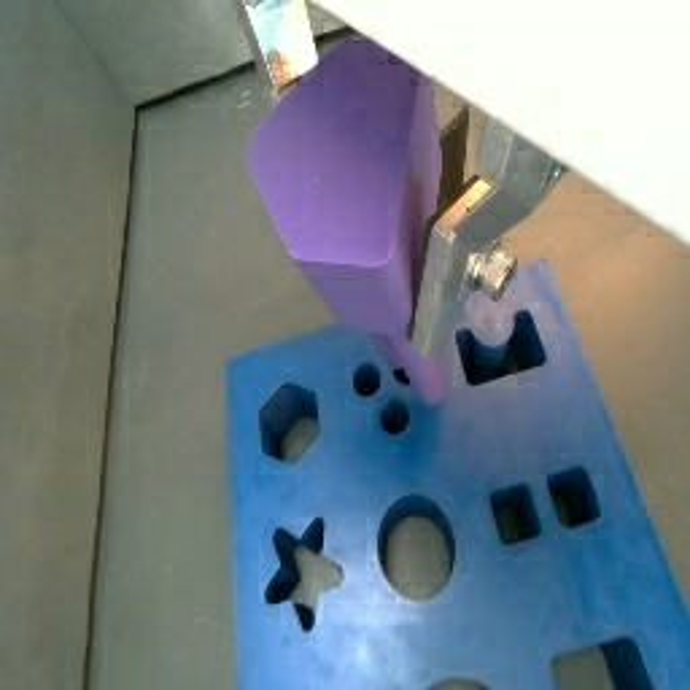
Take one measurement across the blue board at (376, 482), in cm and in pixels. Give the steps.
Physical span: about 23.1 cm
Edges: (233, 488), (632, 474)
Apparent span = sqrt((632 - 233)^2 + (488 - 474)^2) = 399 px
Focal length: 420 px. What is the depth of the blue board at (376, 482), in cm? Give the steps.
Distance = focal length * physical span / apparent span = 420 * 23.1 / 399 = 24.3 cm
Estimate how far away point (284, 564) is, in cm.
25.5
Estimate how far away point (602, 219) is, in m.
0.346
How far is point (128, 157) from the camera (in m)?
0.465
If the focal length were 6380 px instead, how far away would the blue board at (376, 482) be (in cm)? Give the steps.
Distance = focal length * physical span / apparent span = 6380 * 23.1 / 399 = 369.4 cm
